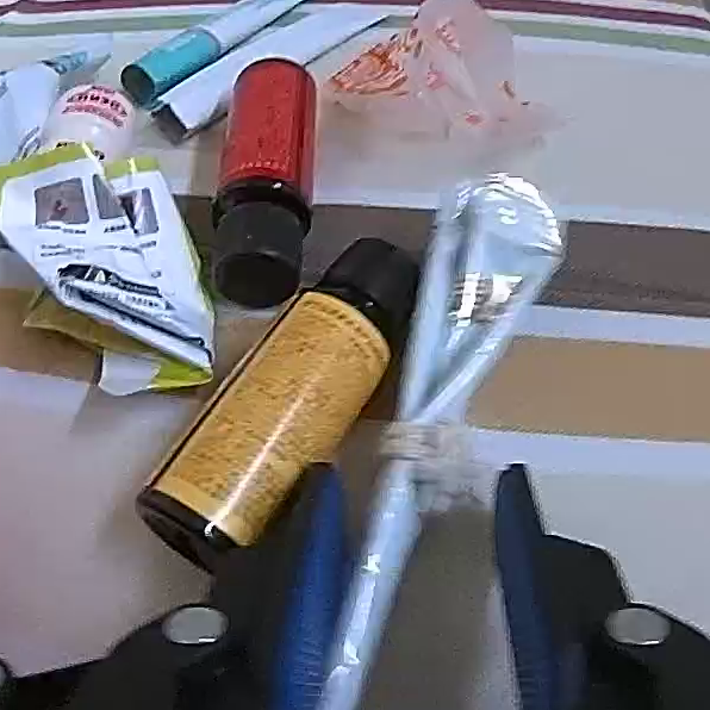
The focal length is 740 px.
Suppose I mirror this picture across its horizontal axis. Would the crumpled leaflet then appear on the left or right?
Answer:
left
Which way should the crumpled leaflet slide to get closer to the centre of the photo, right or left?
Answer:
right
